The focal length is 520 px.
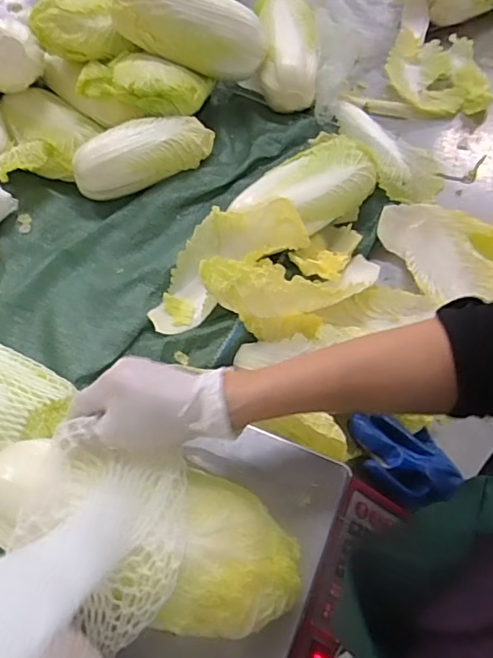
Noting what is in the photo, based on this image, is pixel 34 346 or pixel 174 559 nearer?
pixel 174 559

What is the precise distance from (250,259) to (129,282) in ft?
0.541

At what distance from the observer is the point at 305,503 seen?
0.443 metres

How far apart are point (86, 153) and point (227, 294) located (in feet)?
1.060

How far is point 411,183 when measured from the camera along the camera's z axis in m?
0.756

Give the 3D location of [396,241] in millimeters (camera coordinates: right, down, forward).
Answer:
(201, -117, 702)

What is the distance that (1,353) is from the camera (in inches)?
21.72

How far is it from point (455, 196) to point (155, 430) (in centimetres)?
62.3

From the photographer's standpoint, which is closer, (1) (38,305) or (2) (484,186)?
(1) (38,305)

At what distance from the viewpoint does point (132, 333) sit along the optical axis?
634 millimetres

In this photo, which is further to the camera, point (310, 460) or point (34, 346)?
point (34, 346)

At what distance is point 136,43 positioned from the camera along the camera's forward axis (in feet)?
2.483

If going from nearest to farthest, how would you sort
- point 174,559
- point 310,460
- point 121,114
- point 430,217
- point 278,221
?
point 174,559 → point 310,460 → point 278,221 → point 430,217 → point 121,114

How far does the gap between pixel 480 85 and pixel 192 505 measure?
85.4 centimetres

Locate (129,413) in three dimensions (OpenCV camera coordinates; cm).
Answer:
(-8.2, 5.9, 36.7)

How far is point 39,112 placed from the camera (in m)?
0.787

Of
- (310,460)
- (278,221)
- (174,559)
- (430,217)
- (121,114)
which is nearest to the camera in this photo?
(174,559)

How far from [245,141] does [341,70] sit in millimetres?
171

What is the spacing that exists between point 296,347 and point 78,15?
582mm

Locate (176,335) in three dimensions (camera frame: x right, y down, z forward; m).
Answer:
(-0.084, 0.007, 0.628)

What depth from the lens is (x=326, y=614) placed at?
0.433 meters

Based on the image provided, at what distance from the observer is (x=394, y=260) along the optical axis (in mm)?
699

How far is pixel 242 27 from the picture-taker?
756mm
